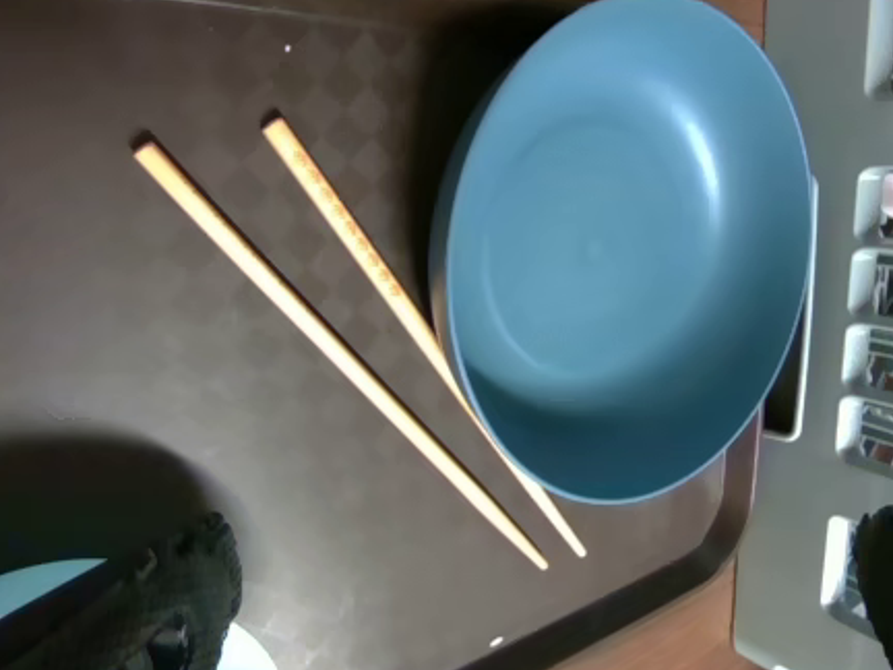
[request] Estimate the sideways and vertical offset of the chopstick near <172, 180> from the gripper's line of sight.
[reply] Left by 111 millimeters, up by 18 millimeters.
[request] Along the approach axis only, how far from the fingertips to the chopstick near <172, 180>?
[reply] Around 126 millimeters.
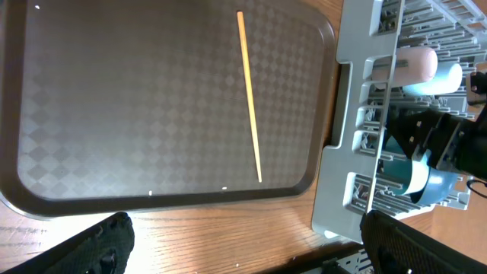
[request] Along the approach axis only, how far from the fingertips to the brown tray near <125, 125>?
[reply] Around 179 millimeters.
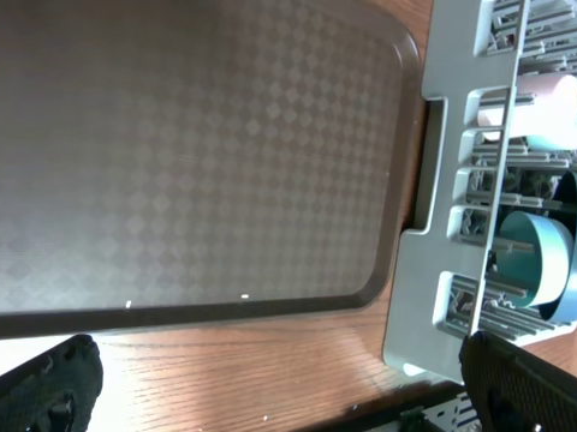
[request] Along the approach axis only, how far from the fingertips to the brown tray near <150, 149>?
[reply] Around 211 millimeters.
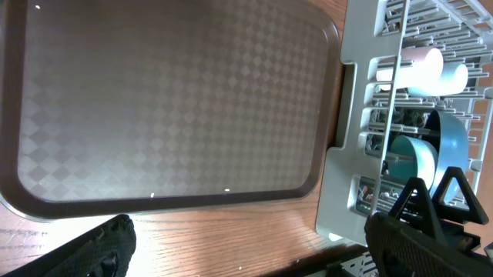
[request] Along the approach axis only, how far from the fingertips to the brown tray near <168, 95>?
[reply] Around 212 millimeters.
